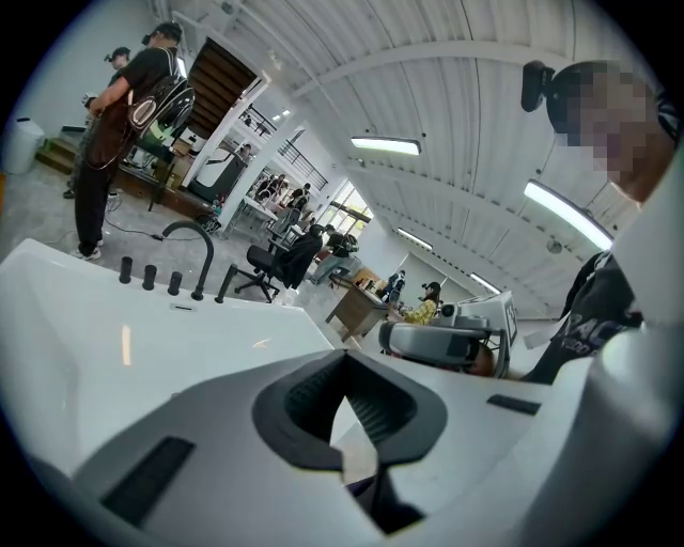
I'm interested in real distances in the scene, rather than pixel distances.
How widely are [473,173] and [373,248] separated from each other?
319.3 centimetres

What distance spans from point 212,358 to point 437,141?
2.624m

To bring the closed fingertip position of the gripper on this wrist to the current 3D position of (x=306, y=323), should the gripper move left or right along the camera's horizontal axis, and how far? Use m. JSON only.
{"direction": "left", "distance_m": 0.225}

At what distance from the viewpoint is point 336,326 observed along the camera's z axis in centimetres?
241.2

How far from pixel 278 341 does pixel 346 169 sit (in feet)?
12.397

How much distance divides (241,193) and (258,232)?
2.837 feet

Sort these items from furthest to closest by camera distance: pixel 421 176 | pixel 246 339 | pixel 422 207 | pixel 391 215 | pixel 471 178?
pixel 391 215 > pixel 422 207 > pixel 421 176 > pixel 471 178 > pixel 246 339

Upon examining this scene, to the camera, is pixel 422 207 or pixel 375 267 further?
pixel 375 267

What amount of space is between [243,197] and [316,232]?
68.85 inches

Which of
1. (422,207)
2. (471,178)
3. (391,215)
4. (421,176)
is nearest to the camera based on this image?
(471,178)

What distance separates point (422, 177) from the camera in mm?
2217

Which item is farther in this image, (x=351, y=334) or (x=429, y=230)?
(x=429, y=230)

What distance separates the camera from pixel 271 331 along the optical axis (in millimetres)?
698

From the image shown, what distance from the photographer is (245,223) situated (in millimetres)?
2872

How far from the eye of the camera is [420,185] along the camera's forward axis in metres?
2.243

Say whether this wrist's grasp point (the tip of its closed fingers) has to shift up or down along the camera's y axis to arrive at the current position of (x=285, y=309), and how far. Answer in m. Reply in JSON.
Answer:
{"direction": "down", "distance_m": 0.179}

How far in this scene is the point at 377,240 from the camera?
4.515m

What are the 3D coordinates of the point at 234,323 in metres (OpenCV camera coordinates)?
(-0.445, 0.218, 0.583)

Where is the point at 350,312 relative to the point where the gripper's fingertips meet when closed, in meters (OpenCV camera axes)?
(0.105, 0.518, 2.053)

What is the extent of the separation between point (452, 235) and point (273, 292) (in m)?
3.686

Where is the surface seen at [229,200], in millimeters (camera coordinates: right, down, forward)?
(-1929, -1213, 2316)

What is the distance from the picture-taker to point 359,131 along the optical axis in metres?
2.171

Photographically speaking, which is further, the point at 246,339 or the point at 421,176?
the point at 421,176

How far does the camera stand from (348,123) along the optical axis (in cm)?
208.8

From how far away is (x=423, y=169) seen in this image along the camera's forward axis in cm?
206.8

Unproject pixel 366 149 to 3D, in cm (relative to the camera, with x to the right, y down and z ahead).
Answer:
(44.4, -223.0, 252.5)

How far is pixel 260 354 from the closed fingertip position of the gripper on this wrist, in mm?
612
